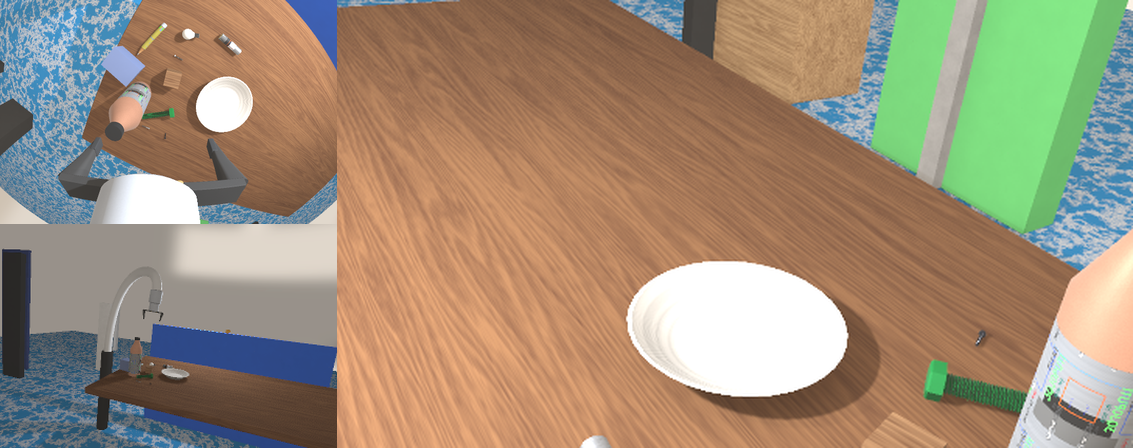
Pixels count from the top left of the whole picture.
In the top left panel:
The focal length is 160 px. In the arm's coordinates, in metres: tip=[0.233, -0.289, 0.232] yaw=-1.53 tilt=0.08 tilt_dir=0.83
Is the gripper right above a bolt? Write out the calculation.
Bolt: at (159, 114)
Going straight down, the gripper lands at: (168, 74)
Gap right in the image ~ -0.024 m
Gap up in the image ~ -0.115 m
Image right, in the arm's axes = (cos(yaw), sin(yaw)) = (cos(-1.53), sin(-1.53)) = (0.041, -0.999)
Image up, in the arm's axes = (-sin(yaw), cos(yaw)) = (0.999, 0.041)
Move = gap right * image right + gap up * image up = -0.024 * (0.041, -0.999) + (-0.115) * (0.999, 0.041) = (-0.116, 0.019) m
New position = tip + move = (0.233, -0.289) + (-0.116, 0.019) = (0.117, -0.270) m
Distance to move = sqrt((-0.116)**2 + 0.019**2) = 0.118 m
Lined up (within 0.02 m)? 0.118 >= 0.02, so no
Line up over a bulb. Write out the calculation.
Bulb: at (189, 34)
Going straight down, the gripper lands at: (168, 74)
Gap right in the image ~ 0.047 m
Gap up in the image ~ 0.098 m
Image right, in the arm's axes = (cos(yaw), sin(yaw)) = (cos(-1.53), sin(-1.53)) = (0.041, -0.999)
Image up, in the arm's axes = (-sin(yaw), cos(yaw)) = (0.999, 0.041)
Move = gap right * image right + gap up * image up = 0.047 * (0.041, -0.999) + 0.098 * (0.999, 0.041) = (0.100, -0.043) m
New position = tip + move = (0.233, -0.289) + (0.100, -0.043) = (0.333, -0.332) m
Distance to move = sqrt(0.100**2 + (-0.043)**2) = 0.109 m
Lined up before the move (within 0.02 m)? 0.109 >= 0.02, so no
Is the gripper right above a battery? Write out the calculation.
Battery: at (229, 44)
Going straight down, the gripper lands at: (168, 74)
Gap right in the image ~ 0.149 m
Gap up in the image ~ 0.082 m
Image right, in the arm's axes = (cos(yaw), sin(yaw)) = (cos(-1.53), sin(-1.53)) = (0.041, -0.999)
Image up, in the arm's axes = (-sin(yaw), cos(yaw)) = (0.999, 0.041)
Move = gap right * image right + gap up * image up = 0.149 * (0.041, -0.999) + 0.082 * (0.999, 0.041) = (0.088, -0.145) m
New position = tip + move = (0.233, -0.289) + (0.088, -0.145) = (0.321, -0.434) m
Distance to move = sqrt(0.088**2 + (-0.145)**2) = 0.170 m
Lined up (within 0.02 m)? 0.170 >= 0.02, so no
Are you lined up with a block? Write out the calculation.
Block: at (172, 78)
Going straight down, the gripper lands at: (168, 74)
Gap right in the image ~ 0.010 m
Gap up in the image ~ -0.008 m
Image right, in the arm's axes = (cos(yaw), sin(yaw)) = (cos(-1.53), sin(-1.53)) = (0.041, -0.999)
Image up, in the arm's axes = (-sin(yaw), cos(yaw)) = (0.999, 0.041)
Move = gap right * image right + gap up * image up = 0.010 * (0.041, -0.999) + (-0.008) * (0.999, 0.041) = (-0.008, -0.010) m
New position = tip + move = (0.233, -0.289) + (-0.008, -0.010) = (0.225, -0.299) m
Distance to move = sqrt((-0.008)**2 + (-0.010)**2) = 0.013 m
Lined up (within 0.02 m)? 0.013 < 0.02, so yes
